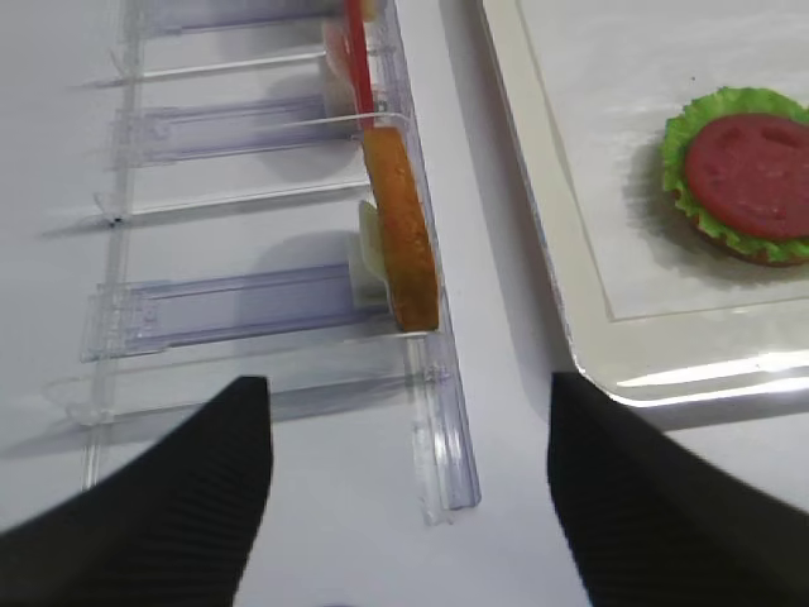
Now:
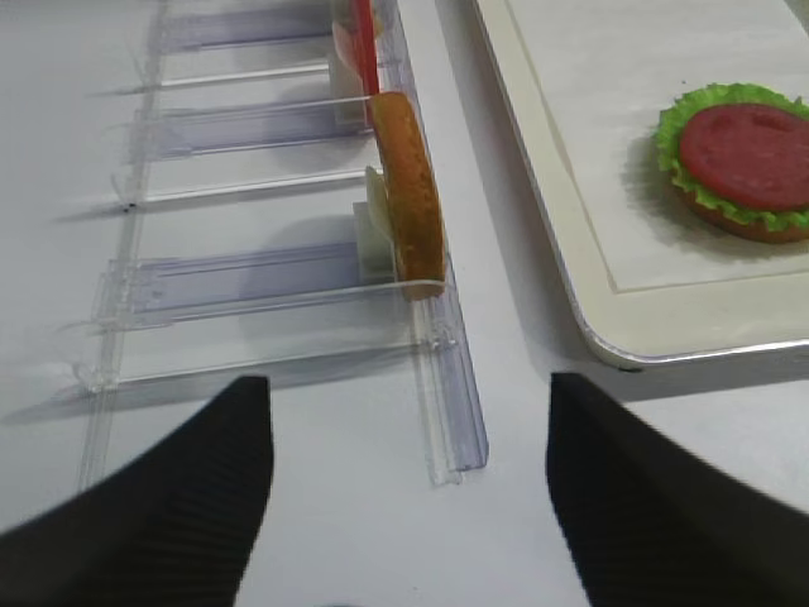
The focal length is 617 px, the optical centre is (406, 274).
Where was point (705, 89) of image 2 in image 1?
[716, 93]
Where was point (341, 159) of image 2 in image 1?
[333, 166]
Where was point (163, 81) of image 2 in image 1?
[144, 72]
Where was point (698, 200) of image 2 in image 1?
[700, 226]
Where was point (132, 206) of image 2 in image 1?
[117, 221]
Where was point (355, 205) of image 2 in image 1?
[349, 237]
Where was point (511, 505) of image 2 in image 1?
[502, 545]
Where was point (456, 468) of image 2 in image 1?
[449, 507]
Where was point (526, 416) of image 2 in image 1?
[519, 453]
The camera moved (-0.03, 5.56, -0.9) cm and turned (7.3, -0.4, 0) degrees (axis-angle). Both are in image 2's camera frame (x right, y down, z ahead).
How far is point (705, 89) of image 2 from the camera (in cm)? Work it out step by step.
In image 1: (716, 93)
Lens distortion: small
With the camera's turn undone = (716, 93) rotated by (-7.3, 0.4, 0) degrees = (713, 175)
Parallax in y = 175 - 89 = 86 px
Pixels from centre = 175 - 274 = -99 px
Depth = (focal length · move down - pixels from centre · move ahead) / parallax = (617 · 5.56 - (-99) · (-0.9)) / 86 = (3430.52 - 89.1) / 86 = 3341.42 / 86 = 38.9 cm
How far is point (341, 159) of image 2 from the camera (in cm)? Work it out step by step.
In image 1: (333, 166)
Lens distortion: small
With the camera's turn undone = (333, 166) rotated by (-7.3, 0.4, 0) degrees = (338, 246)
Parallax in y = 246 - 159 = 87 px
Pixels from centre = 246 - 274 = -28 px
Depth = (focal length · move down - pixels from centre · move ahead) / parallax = (617 · 5.56 - (-28) · (-0.9)) / 87 = (3430.52 - 25.2) / 87 = 3405.32 / 87 = 39.1 cm
